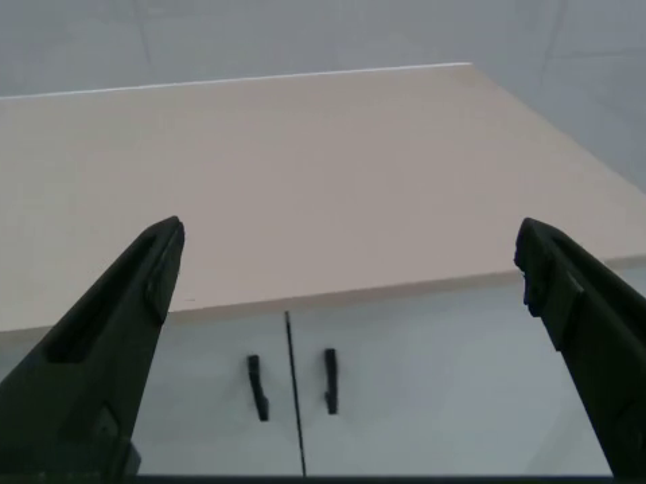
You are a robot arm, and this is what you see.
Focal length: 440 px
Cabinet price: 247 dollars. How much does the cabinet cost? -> The cabinet costs 247 dollars.
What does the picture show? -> Two dark gripper fingers frame an empty pale beige surface above white doors with two black handles.
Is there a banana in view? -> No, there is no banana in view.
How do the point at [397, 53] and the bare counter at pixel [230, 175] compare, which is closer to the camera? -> the bare counter at pixel [230, 175]
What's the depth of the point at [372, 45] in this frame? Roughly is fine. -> approx. 848 mm
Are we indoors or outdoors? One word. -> Indoors
